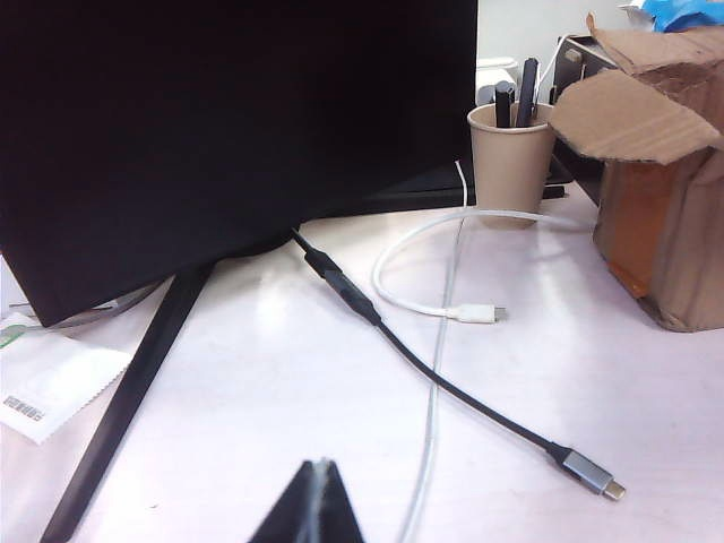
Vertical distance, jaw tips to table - 14.1 centimetres
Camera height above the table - 22.4 centimetres
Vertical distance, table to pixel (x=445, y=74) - 12.7 centimetres
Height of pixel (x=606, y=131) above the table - 12.7 centimetres
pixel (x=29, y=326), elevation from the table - 0.0 centimetres
